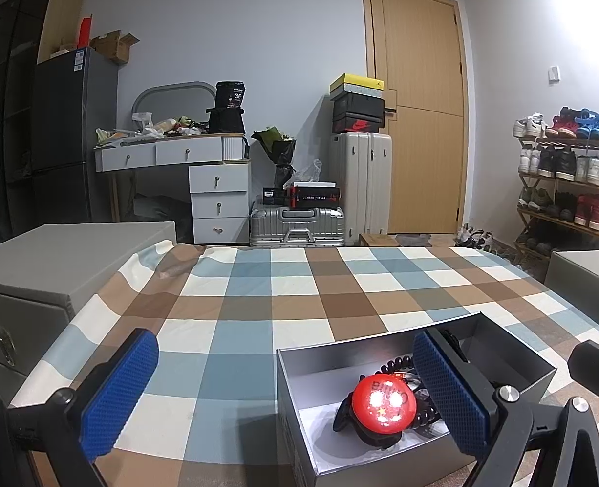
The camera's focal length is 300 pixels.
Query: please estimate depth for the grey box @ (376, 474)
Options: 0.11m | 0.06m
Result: 0.11m
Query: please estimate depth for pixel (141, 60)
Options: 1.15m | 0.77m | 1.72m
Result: 1.72m
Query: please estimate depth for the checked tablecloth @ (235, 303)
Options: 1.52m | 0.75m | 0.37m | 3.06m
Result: 0.37m
